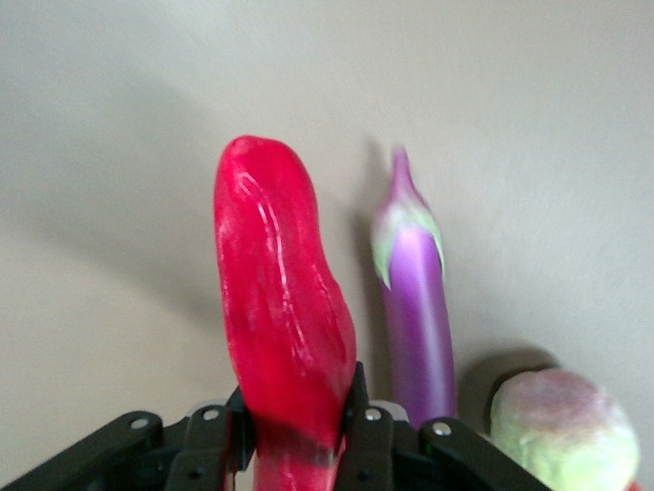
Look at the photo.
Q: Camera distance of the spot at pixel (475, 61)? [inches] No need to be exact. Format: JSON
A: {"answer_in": 9}
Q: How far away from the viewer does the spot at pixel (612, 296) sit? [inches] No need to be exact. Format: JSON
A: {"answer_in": 10}
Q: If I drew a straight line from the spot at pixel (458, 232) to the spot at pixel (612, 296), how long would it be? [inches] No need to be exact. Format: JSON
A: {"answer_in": 5}
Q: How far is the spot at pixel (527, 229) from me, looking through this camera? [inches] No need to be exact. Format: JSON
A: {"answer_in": 10}
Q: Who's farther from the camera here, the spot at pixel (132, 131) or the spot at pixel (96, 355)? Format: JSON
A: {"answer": "spot at pixel (96, 355)"}
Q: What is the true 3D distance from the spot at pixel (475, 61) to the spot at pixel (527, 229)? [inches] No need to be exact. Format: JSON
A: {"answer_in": 4}
